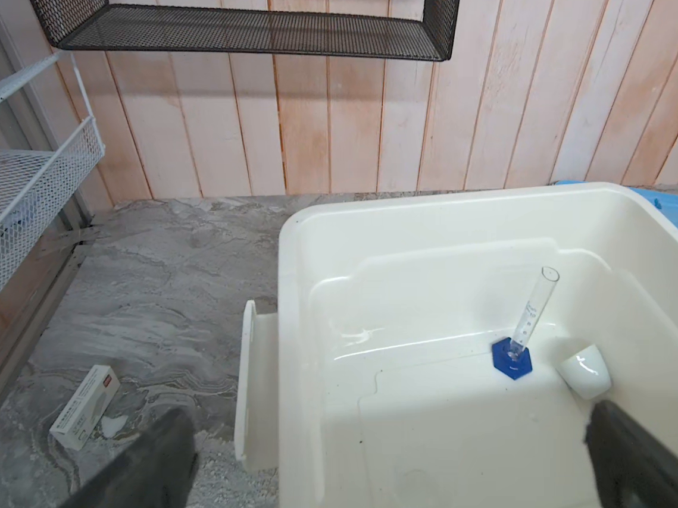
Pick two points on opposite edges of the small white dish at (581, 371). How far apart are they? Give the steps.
Real span ~ 4.1 cm
Edge pixels: (568, 386), (605, 364)
Apparent span = sqrt((605 - 568)**2 + (386 - 364)**2) = 43 px
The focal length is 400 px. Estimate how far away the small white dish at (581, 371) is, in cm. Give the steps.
Distance = focal length * real span / apparent span = 400 * 4.1 / 43 = 38.1 cm
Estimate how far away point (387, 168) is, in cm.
60.8
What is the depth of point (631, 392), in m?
0.370
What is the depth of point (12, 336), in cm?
42.6
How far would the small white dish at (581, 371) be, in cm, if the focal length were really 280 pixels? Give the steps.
Distance = focal length * real span / apparent span = 280 * 4.1 / 43 = 26.7 cm
